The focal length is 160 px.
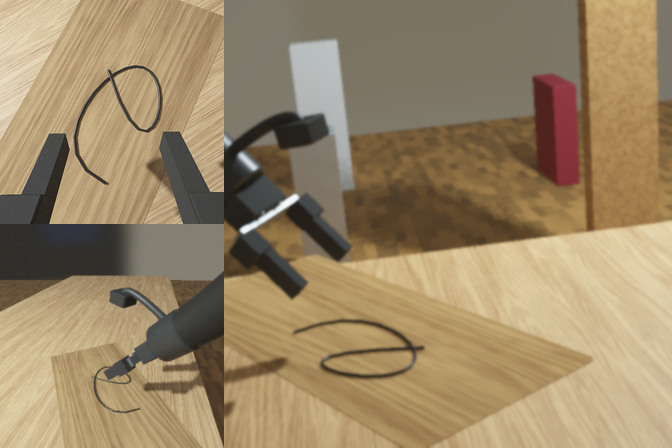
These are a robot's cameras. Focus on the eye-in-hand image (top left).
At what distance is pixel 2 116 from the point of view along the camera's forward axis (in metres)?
0.240

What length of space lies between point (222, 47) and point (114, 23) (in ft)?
0.555

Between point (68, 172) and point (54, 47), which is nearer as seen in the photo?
point (68, 172)

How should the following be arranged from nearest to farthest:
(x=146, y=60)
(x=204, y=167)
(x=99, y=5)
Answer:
(x=204, y=167) → (x=146, y=60) → (x=99, y=5)

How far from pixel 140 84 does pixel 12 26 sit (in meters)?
0.237

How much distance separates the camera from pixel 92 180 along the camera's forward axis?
216mm

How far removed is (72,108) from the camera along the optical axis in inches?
9.19

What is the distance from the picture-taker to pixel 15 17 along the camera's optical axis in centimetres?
26.6

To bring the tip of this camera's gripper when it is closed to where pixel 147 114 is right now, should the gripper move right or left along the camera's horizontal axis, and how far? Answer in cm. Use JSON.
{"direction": "right", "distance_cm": 4.9}

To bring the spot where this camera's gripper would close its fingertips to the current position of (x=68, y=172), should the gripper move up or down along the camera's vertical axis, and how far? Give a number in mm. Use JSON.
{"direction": "down", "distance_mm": 60}

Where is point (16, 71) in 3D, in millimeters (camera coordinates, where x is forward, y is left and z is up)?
(250, 153, 65)

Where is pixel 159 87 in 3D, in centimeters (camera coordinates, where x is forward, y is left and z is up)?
(23.0, -7.1, 3.6)

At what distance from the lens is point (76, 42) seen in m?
0.250

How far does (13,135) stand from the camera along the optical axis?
0.233 metres

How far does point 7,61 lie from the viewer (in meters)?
0.254

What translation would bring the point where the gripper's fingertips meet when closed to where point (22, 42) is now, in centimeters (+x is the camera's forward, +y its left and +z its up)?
(11.9, 15.0, 14.0)

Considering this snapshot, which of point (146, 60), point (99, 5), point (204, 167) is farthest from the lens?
point (99, 5)

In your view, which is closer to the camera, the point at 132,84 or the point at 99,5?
the point at 132,84

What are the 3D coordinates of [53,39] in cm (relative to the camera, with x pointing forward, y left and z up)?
(25.4, 9.5, 11.9)

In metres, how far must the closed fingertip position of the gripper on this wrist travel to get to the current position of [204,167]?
0.150

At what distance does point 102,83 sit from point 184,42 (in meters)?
0.141

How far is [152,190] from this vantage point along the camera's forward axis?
0.685 ft

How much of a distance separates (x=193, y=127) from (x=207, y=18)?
0.172 meters

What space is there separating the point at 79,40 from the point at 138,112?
5.87 inches
